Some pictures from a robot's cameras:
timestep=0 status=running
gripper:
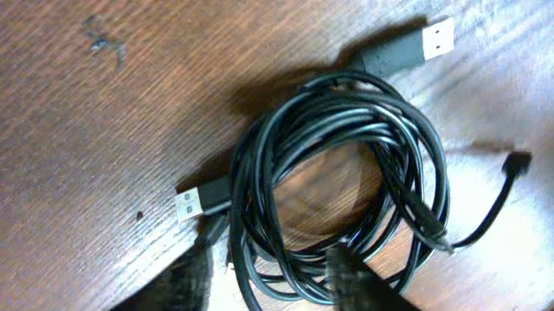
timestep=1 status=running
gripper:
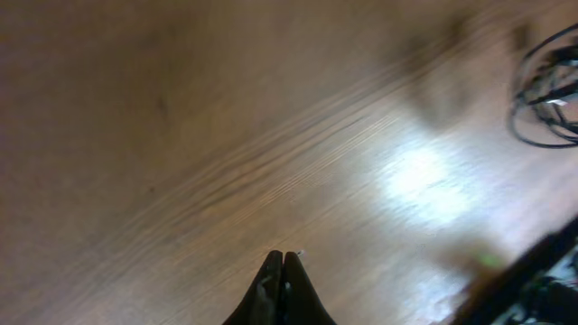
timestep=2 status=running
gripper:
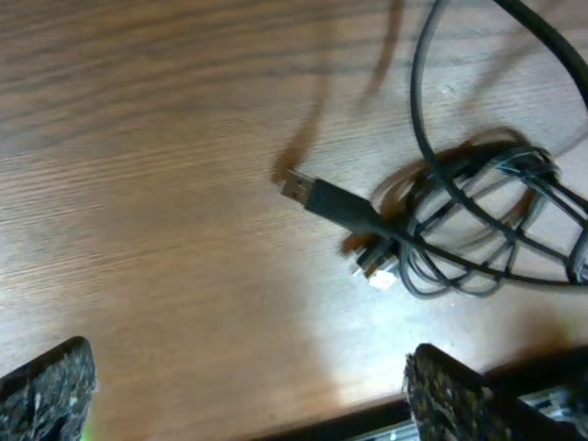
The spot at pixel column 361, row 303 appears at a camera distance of 26 cm.
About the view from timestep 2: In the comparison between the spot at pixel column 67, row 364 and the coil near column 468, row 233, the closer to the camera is the spot at pixel column 67, row 364.
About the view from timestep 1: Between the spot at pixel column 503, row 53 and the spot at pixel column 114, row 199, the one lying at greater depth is the spot at pixel column 503, row 53.
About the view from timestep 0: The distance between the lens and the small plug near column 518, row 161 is 16 cm.
